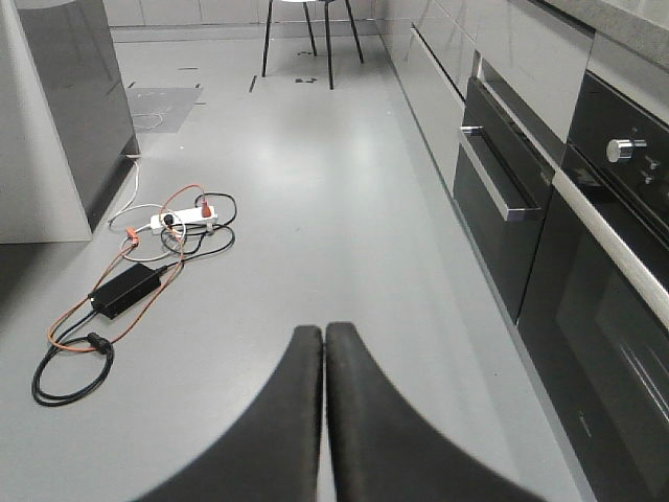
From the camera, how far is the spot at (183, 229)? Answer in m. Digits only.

1.716

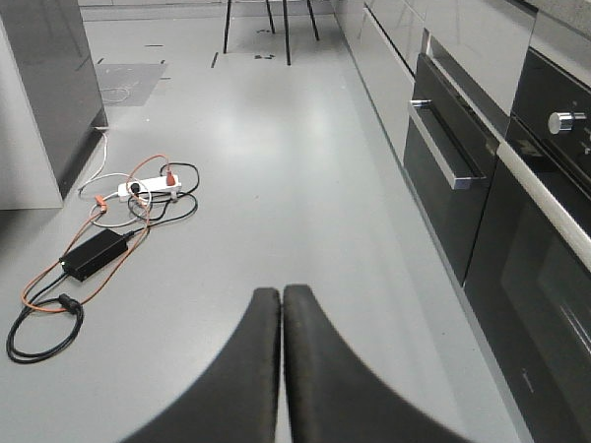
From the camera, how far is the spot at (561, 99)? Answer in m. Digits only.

0.750

